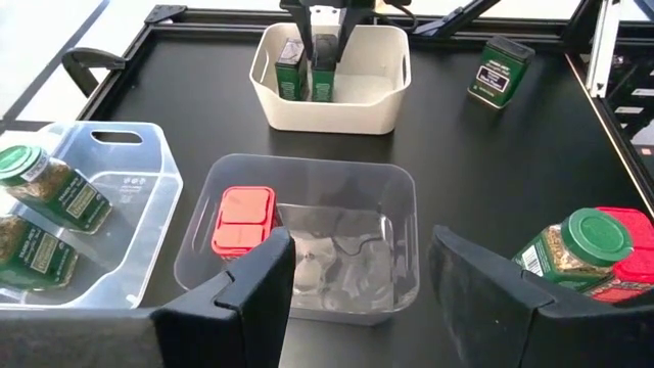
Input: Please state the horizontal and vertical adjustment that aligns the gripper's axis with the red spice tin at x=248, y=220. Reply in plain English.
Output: The in-plane displacement from the gripper axis to the red spice tin at x=248, y=220 amounts to 80 mm left and 67 mm down.
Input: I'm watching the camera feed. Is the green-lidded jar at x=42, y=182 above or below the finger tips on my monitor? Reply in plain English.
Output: In the photo, the green-lidded jar at x=42, y=182 is above the finger tips.
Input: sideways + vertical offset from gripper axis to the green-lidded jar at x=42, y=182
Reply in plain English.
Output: The alignment correction needed for the green-lidded jar at x=42, y=182 in the gripper frame is 284 mm left and 46 mm down.
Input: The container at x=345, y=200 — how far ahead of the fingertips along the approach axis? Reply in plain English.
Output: Looking down the gripper's axis, the fingertips are behind the container at x=345, y=200 by 242 mm.
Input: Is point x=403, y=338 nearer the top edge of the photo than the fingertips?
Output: No.
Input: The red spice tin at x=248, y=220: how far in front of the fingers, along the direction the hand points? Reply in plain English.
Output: Along the gripper's pointing direction, the red spice tin at x=248, y=220 lies ahead of the fingertips by 160 mm.
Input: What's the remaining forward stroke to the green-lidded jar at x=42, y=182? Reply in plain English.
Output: The green-lidded jar at x=42, y=182 lies ahead of the gripper tips, along the gripper axis, by 197 mm.
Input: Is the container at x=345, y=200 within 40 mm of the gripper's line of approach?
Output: no
